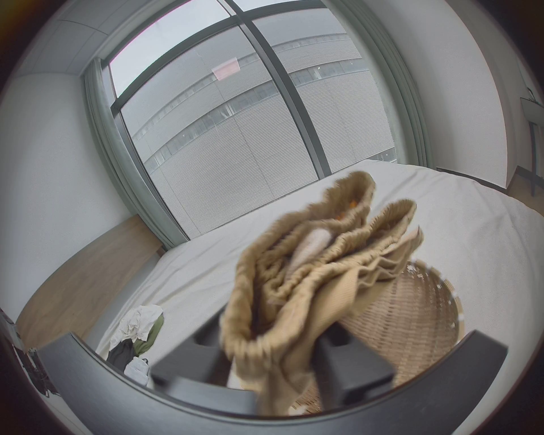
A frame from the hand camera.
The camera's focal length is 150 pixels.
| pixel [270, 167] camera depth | 113.1 centimetres |
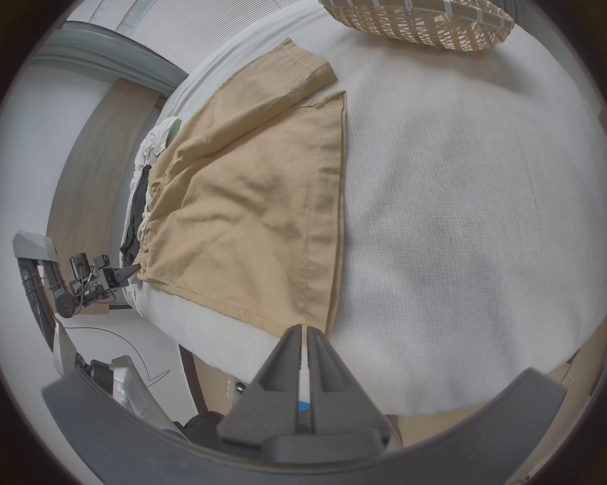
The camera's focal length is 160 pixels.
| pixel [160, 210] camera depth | 26.2 centimetres |
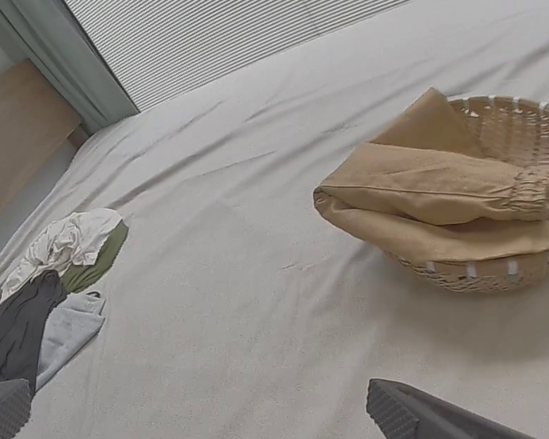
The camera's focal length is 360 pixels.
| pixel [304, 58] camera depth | 107.2 centimetres |
